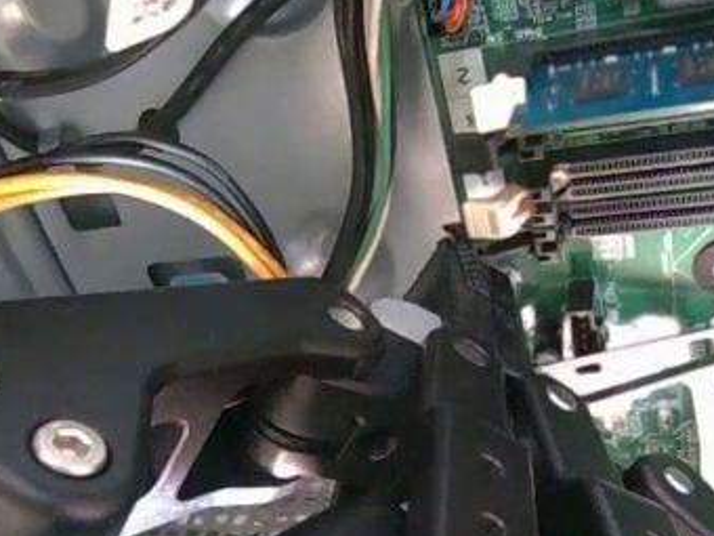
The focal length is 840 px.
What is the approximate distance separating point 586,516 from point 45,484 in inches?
2.42

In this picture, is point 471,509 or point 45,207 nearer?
point 471,509

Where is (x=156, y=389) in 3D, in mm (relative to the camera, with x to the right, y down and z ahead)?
(-21, 13, 88)

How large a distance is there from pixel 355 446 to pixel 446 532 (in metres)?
0.036

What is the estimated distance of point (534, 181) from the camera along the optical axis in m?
0.153

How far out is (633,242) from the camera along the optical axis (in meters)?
0.163

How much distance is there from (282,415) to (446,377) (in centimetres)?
2.3

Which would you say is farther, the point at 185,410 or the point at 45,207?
the point at 45,207

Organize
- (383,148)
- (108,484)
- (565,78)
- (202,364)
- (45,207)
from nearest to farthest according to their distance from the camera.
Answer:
(108,484)
(202,364)
(565,78)
(383,148)
(45,207)

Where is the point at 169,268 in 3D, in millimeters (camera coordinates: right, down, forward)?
(-47, 0, 211)

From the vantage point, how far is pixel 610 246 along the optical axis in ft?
0.541

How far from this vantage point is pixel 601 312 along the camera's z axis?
171 millimetres

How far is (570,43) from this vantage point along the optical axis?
0.484 ft

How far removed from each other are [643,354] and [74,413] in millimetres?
122

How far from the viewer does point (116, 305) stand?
9.6cm

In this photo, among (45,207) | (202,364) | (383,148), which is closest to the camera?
(202,364)

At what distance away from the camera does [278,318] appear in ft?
0.358

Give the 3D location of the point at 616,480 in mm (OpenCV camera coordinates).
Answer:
(36, 30, 113)

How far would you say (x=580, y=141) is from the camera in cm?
15.6

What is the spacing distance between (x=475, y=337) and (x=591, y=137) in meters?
0.050

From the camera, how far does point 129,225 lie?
20.8cm

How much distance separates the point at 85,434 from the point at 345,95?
11.5 centimetres
